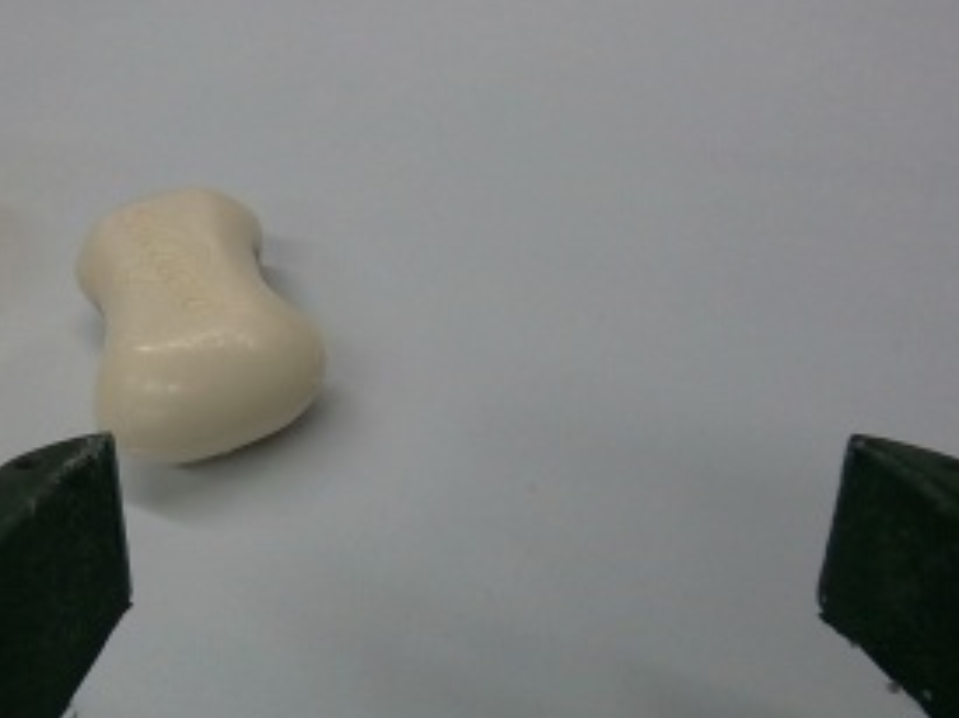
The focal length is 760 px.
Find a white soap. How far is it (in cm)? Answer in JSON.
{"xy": [211, 351], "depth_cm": 15.6}
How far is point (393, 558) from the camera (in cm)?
14.7
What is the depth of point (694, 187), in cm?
22.7
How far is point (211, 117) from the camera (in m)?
0.312
